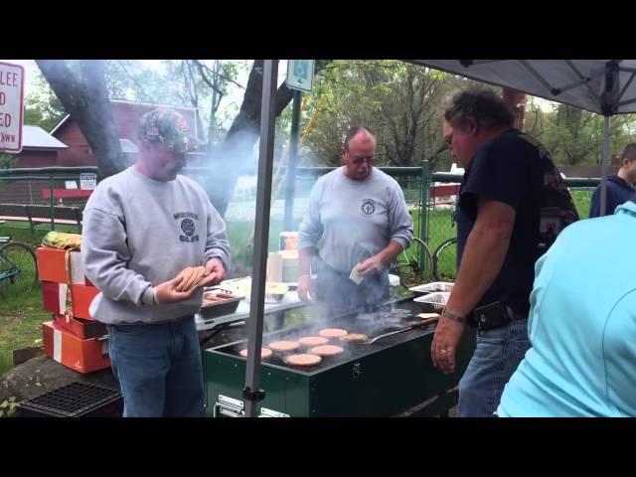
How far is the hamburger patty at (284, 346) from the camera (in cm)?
316.8
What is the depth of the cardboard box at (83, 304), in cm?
377.7
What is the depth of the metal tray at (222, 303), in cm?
367.6
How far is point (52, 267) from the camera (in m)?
3.934
